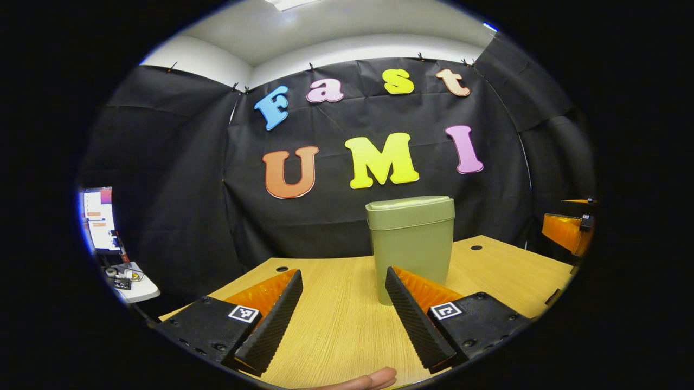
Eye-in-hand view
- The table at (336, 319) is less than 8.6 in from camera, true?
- No
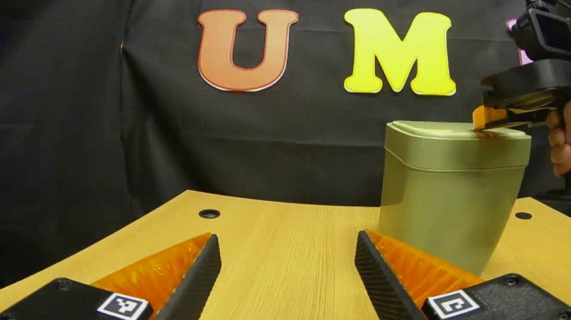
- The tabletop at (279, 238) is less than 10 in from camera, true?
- No
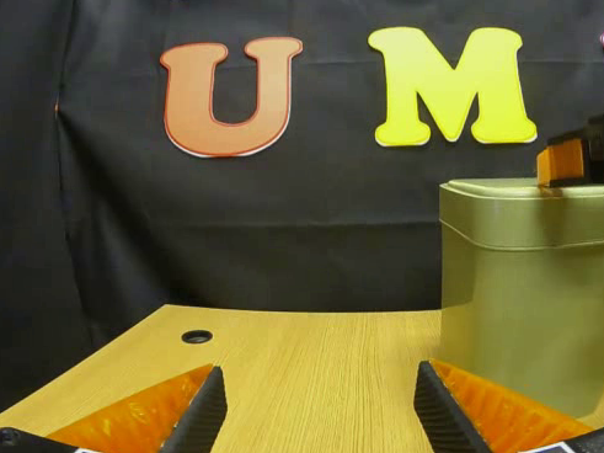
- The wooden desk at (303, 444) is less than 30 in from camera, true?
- Yes
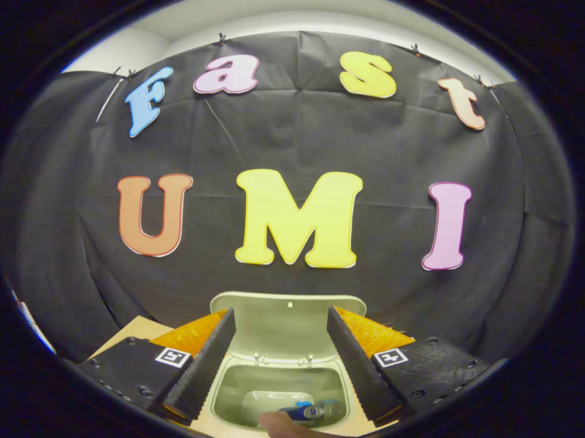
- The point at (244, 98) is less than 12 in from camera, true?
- No
